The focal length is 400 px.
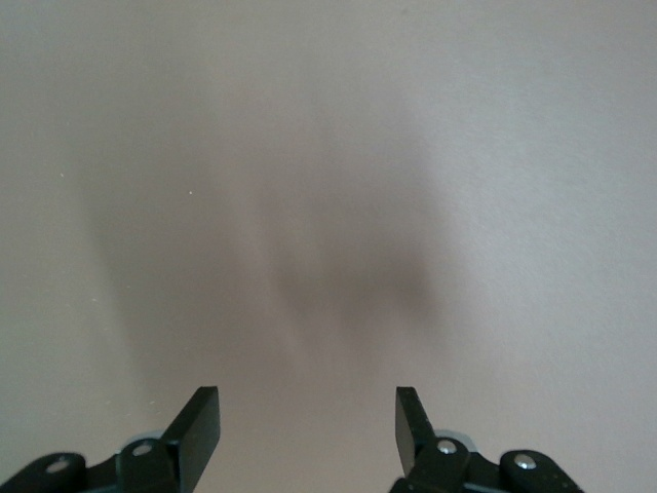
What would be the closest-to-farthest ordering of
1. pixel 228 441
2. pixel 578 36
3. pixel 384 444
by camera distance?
pixel 578 36 < pixel 384 444 < pixel 228 441

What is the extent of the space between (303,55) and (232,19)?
57 mm

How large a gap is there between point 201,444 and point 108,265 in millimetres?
229

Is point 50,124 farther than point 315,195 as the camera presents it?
Yes

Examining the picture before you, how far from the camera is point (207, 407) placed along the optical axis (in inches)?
5.60

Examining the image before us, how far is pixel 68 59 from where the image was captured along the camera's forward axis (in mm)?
300

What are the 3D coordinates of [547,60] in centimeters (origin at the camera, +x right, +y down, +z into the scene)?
(12.2, -10.8, 22.4)

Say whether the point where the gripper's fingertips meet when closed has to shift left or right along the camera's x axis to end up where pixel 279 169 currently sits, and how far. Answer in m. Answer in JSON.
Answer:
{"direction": "left", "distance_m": 0.025}

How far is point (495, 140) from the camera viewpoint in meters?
0.235

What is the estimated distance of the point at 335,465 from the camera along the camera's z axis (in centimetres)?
28.5

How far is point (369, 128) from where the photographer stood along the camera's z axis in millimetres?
253

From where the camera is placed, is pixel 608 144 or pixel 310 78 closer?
pixel 608 144

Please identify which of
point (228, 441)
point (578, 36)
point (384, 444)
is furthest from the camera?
point (228, 441)

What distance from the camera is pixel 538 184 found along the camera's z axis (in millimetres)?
232

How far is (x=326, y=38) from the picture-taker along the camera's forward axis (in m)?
0.252

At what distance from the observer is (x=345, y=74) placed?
0.828 ft

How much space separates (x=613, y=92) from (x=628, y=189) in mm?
54

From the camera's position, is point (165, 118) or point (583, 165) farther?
point (165, 118)

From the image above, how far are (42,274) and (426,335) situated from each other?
0.314 m

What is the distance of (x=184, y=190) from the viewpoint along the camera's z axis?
0.290 metres

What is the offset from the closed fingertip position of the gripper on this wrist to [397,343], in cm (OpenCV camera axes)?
(5.4, -0.1, 10.0)

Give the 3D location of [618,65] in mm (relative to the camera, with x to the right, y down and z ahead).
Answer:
(157, -101, 216)

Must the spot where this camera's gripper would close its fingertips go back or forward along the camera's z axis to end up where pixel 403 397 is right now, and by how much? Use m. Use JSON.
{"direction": "back", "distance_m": 0.023}

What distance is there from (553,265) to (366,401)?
149 mm

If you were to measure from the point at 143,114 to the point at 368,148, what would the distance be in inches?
6.68

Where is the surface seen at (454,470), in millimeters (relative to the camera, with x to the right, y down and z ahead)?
(31, 56, 100)

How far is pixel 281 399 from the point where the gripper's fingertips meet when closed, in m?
0.135
